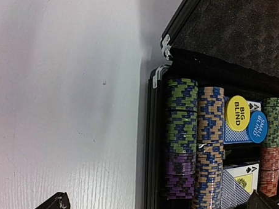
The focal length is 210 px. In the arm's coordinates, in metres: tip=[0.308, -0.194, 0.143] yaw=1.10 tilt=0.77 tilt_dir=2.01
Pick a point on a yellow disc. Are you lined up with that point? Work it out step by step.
Yellow disc: at (236, 112)
Spot straight below the gripper: (93, 163)
Error right in the image: about 0.182 m
Error up in the image: about 0.060 m
Image right, in the arm's axes = (cos(yaw), sin(yaw)) = (cos(1.10), sin(1.10)) = (0.454, 0.891)
Image up, in the arm's axes = (-sin(yaw), cos(yaw)) = (-0.891, 0.454)
Move = error right * image right + error up * image up = 0.182 * (0.454, 0.891) + 0.060 * (-0.891, 0.454) = (0.029, 0.189) m
Goal = tip + move = (0.308, -0.194) + (0.029, 0.189) = (0.337, -0.005) m
Distance to move = sqrt(0.029^2 + 0.189^2) = 0.191 m
Lined up (within 0.02 m)? 0.191 >= 0.02, so no
